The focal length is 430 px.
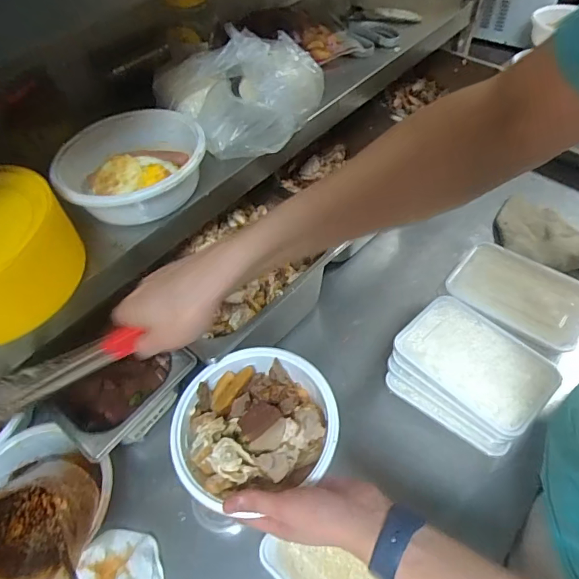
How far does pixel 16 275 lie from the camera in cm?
42.5

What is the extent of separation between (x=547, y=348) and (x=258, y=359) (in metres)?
0.343

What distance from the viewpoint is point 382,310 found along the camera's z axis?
0.701 meters

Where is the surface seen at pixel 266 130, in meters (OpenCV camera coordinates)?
(-0.027, -0.188, 0.514)

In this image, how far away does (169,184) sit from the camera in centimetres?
45.8

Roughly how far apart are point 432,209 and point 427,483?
0.377 metres

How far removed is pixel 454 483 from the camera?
0.545m

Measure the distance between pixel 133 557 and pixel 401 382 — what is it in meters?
0.378

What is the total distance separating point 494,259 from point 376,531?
400 millimetres

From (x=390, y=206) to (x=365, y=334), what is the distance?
0.374m

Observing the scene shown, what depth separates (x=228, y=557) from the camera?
0.499 metres

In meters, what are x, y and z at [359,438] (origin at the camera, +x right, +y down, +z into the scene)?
(0.095, 0.202, 0.588)

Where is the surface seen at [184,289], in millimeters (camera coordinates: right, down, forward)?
(-79, 0, 328)

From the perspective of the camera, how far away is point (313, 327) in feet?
2.206

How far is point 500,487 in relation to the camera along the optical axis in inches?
20.97

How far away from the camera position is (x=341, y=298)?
0.704 metres

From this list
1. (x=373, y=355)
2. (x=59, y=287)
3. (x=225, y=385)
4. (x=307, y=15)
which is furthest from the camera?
(x=307, y=15)

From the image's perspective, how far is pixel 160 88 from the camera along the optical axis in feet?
1.788

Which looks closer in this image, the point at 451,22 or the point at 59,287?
the point at 59,287

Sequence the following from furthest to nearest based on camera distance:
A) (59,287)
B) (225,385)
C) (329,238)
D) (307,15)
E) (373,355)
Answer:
1. (307,15)
2. (373,355)
3. (225,385)
4. (59,287)
5. (329,238)

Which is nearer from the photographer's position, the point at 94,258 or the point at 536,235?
the point at 94,258

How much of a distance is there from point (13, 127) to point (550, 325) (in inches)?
27.00

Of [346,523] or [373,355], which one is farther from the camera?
[373,355]
